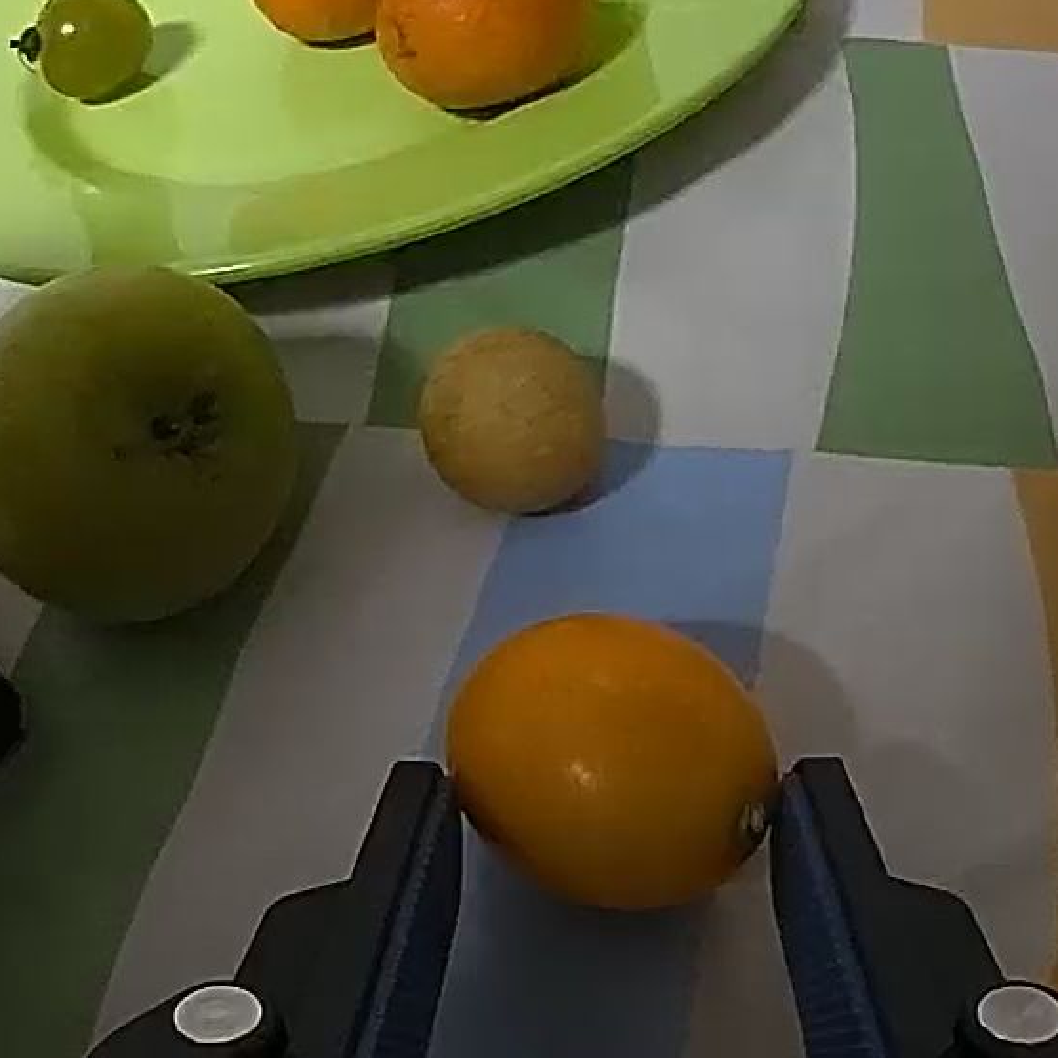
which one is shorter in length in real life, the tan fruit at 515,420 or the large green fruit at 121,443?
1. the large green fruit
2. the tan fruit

2. the tan fruit

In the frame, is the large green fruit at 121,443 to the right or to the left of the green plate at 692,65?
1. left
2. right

1. left

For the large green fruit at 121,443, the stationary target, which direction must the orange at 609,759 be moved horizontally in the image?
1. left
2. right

1. left

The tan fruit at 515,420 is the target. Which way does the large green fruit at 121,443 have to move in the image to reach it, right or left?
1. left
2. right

2. right

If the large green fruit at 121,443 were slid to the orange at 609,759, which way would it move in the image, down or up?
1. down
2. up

1. down

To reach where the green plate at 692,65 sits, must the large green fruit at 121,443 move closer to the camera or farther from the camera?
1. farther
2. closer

1. farther

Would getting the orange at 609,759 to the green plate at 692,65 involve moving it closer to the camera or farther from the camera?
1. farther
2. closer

1. farther

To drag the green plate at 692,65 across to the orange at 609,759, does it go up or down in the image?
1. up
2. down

2. down

